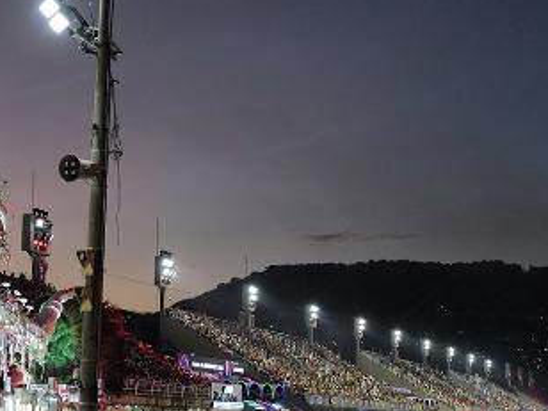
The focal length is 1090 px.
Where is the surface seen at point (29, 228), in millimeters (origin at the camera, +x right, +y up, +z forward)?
(-13945, -1317, 61330)

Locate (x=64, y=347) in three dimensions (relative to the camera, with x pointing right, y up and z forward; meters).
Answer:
(-3.92, -2.68, 20.21)

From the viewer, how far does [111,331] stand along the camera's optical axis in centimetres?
4778

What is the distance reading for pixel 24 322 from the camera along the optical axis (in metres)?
17.1

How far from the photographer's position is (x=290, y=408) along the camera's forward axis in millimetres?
71597

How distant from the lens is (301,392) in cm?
7861

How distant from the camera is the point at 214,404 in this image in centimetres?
5579

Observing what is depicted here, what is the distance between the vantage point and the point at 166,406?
158 ft

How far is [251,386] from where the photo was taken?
67822 millimetres

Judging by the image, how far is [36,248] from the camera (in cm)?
6172

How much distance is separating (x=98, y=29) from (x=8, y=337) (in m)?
7.33

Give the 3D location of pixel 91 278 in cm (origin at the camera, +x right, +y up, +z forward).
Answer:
(-177, -71, 1048)

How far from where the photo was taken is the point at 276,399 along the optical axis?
6865 centimetres
